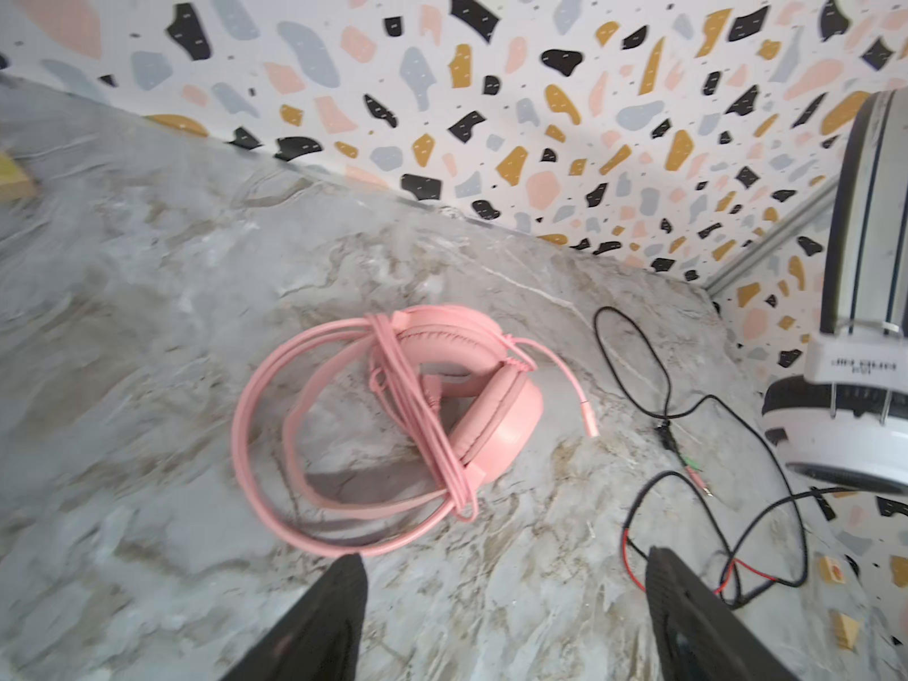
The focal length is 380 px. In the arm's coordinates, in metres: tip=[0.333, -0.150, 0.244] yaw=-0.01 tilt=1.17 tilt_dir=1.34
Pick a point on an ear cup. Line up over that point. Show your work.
Ear cup: pixel (492, 431)
Spot straight below the gripper: (343, 639)
Offset right in the picture ≈ 0.063 m
Offset up in the picture ≈ 0.117 m
Picture right, in the arm's axes = (cos(yaw), sin(yaw)) = (cos(-0.01), sin(-0.01)) = (1.000, -0.010)
Picture up, in the arm's axes = (-sin(yaw), cos(yaw)) = (0.010, 1.000)
Move = offset right · picture right + offset up · picture up = 0.063 · (1.000, -0.010) + 0.117 · (0.010, 1.000) = (0.064, 0.116) m
New position = tip + move = (0.333, -0.150) + (0.064, 0.116) = (0.397, -0.034) m
Length of the move = √(0.064² + 0.116²) = 0.132 m
Lined up before moving (within 0.02 m)? 0.132 ≥ 0.02, so no
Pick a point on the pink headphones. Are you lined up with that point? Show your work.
Pink headphones: pixel (428, 334)
Spot straight below the gripper: (343, 639)
Offset right in the picture ≈ 0.004 m
Offset up in the picture ≈ 0.183 m
Picture right, in the arm's axes = (cos(yaw), sin(yaw)) = (cos(-0.01), sin(-0.01)) = (1.000, -0.010)
Picture up, in the arm's axes = (-sin(yaw), cos(yaw)) = (0.010, 1.000)
Move = offset right · picture right + offset up · picture up = 0.004 · (1.000, -0.010) + 0.183 · (0.010, 1.000) = (0.006, 0.183) m
New position = tip + move = (0.333, -0.150) + (0.006, 0.183) = (0.339, 0.033) m
Length of the move = √(0.006² + 0.183²) = 0.183 m
Lined up (within 0.02 m)? 0.183 ≥ 0.02, so no
